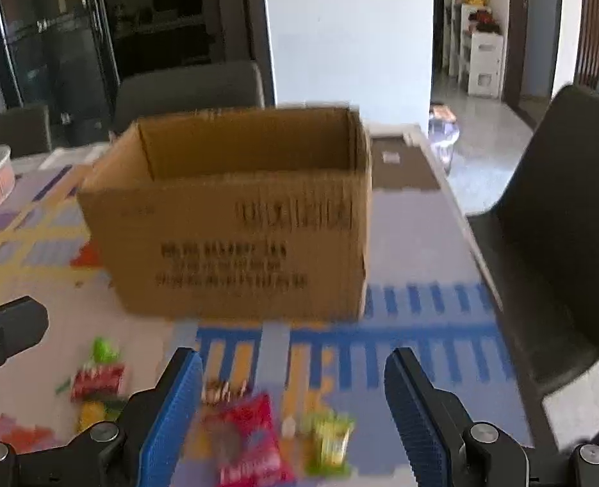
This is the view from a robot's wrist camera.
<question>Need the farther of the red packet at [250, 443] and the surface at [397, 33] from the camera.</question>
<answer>The surface at [397, 33]</answer>
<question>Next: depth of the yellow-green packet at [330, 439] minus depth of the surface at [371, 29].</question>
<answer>Approximately -99.6 cm</answer>
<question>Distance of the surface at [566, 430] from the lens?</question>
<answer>Approximately 88.2 cm</answer>
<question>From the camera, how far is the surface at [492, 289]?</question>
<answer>Approximately 36.4 cm</answer>
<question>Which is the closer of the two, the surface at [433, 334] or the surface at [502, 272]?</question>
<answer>The surface at [433, 334]</answer>
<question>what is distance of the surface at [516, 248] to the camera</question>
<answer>Approximately 75.7 cm</answer>
